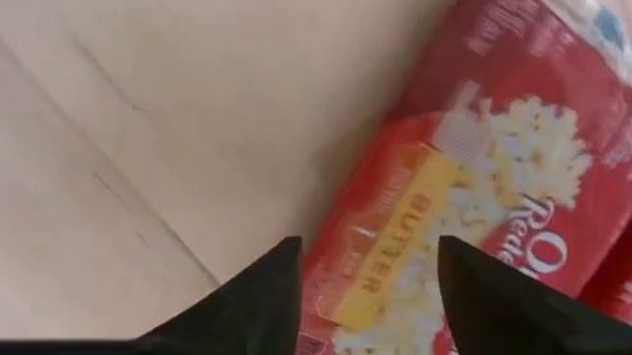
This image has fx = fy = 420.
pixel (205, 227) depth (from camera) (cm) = 13.0
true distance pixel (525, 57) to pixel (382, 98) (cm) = 4.2
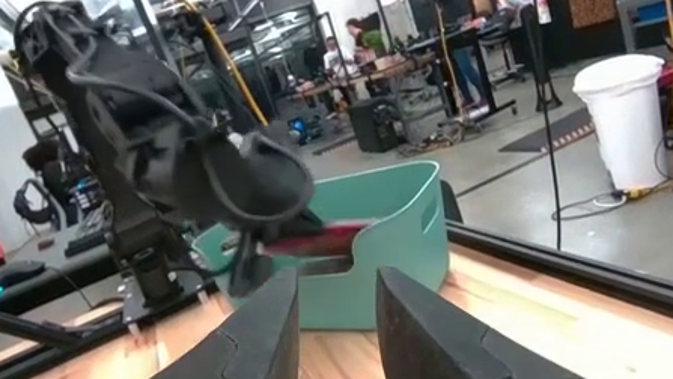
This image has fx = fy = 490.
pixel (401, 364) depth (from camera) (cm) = 8.9
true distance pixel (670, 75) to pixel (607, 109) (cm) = 29.2
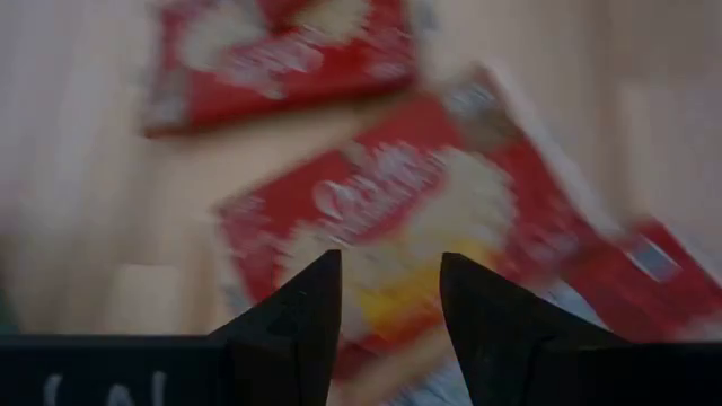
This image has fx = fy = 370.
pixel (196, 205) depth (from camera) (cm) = 21.4
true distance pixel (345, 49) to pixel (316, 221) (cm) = 10.1
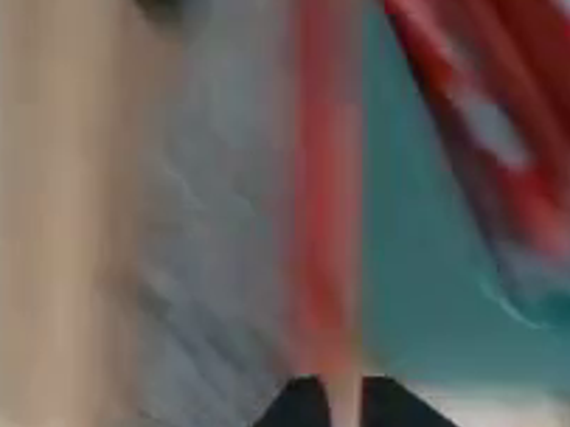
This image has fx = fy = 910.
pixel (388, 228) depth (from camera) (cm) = 32.4
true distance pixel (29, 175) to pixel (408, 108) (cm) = 12.3
